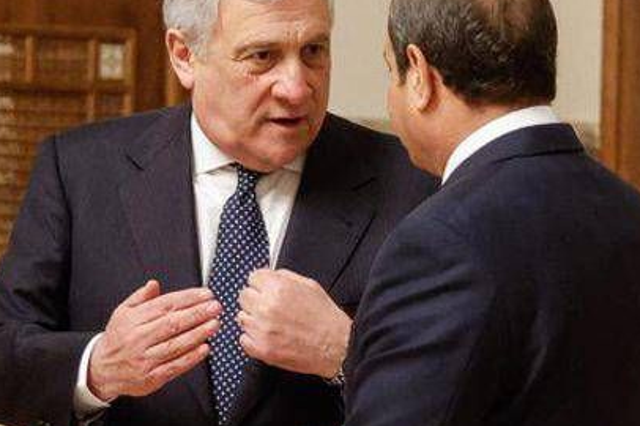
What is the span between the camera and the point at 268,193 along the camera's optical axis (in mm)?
5251

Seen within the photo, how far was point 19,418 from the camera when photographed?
498 centimetres

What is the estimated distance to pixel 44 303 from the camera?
5.14m

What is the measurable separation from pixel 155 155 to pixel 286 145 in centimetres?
28

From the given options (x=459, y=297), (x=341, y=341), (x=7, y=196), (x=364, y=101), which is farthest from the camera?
(x=364, y=101)

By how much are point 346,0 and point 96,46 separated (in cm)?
405

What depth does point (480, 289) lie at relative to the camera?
12.8ft

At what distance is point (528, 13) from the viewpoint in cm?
407

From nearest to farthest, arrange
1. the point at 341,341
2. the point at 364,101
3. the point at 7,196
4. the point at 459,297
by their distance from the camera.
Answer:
the point at 459,297, the point at 341,341, the point at 7,196, the point at 364,101

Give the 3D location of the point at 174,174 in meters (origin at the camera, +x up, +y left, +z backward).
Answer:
(0.05, 0.19, -5.21)

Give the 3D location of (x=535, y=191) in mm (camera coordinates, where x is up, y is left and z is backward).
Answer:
(22, -222, -4050)

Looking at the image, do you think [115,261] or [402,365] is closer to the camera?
[402,365]

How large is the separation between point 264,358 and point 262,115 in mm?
529

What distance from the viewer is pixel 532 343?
155 inches

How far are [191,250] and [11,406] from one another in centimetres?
32

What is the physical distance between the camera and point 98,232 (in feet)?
17.0

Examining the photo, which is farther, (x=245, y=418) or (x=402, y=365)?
(x=245, y=418)

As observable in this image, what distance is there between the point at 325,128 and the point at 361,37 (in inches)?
457

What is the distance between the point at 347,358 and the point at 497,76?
0.34 meters

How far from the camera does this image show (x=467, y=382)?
12.7ft

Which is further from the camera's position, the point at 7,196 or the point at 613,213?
the point at 7,196

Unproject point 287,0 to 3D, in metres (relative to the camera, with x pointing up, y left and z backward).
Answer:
(0.27, 0.04, -5.00)

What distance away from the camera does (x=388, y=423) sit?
12.9ft
